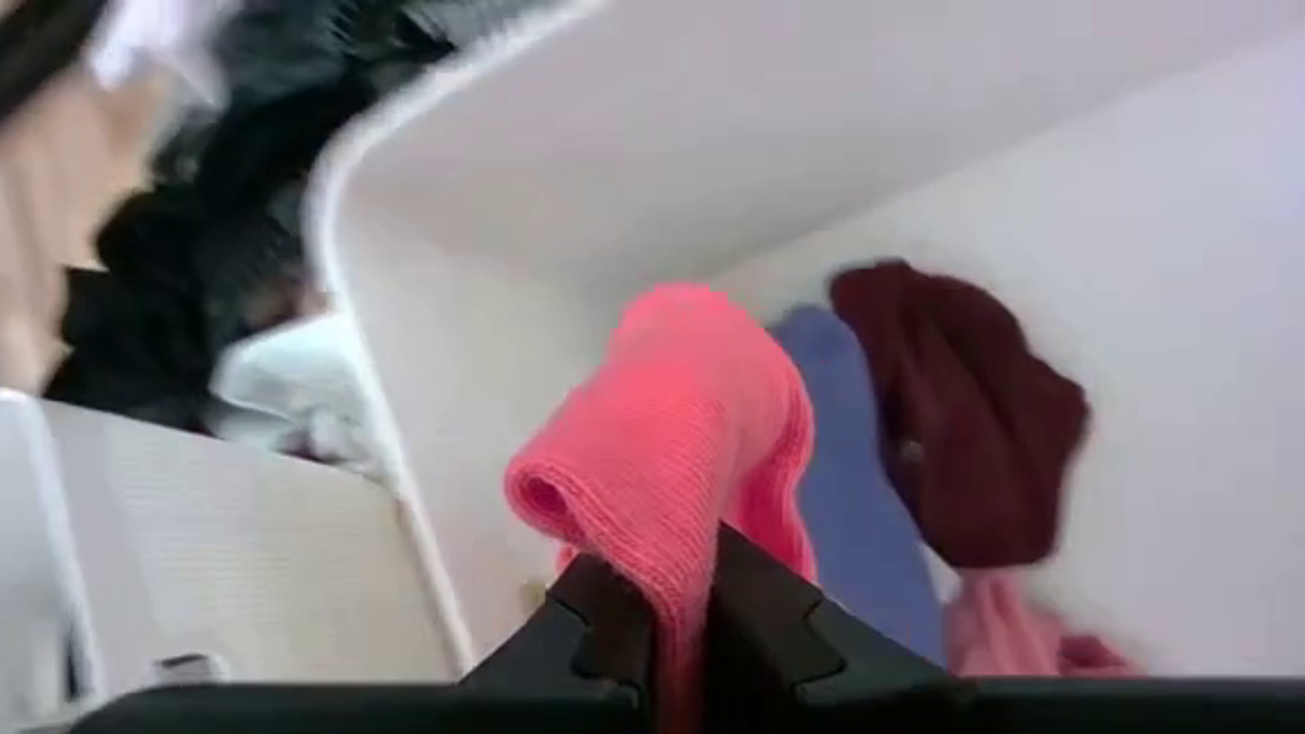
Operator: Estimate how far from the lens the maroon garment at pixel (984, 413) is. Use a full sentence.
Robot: The maroon garment at pixel (984, 413) is at a depth of 286 mm.
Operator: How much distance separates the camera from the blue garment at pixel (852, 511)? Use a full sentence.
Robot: The camera sees the blue garment at pixel (852, 511) at a depth of 265 mm.
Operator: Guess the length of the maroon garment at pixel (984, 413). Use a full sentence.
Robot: Measured along its longest side, the maroon garment at pixel (984, 413) is about 117 mm.
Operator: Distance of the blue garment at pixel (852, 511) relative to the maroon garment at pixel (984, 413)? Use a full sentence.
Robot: distance from the maroon garment at pixel (984, 413) to the blue garment at pixel (852, 511) is roughly 73 mm
